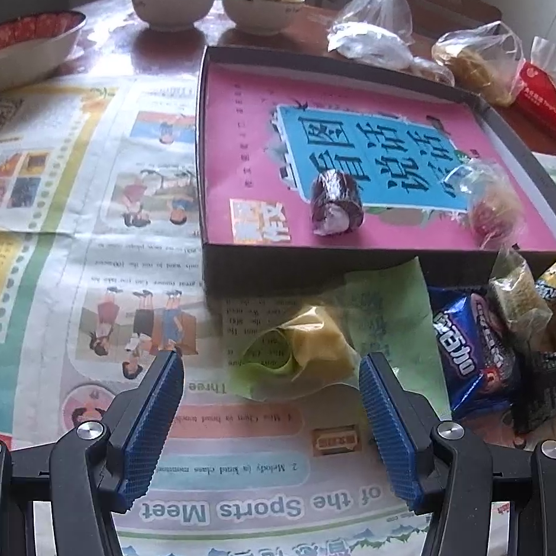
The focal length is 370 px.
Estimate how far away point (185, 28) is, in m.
0.398
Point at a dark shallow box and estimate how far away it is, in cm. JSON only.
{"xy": [223, 267], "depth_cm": 15.9}
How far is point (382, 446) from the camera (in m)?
0.089
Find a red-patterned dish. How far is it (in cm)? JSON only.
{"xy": [16, 42], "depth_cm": 29.9}
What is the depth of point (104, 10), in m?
0.448
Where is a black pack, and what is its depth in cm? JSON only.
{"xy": [555, 386], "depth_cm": 15.1}
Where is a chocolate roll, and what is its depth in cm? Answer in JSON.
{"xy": [337, 203], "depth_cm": 18.4}
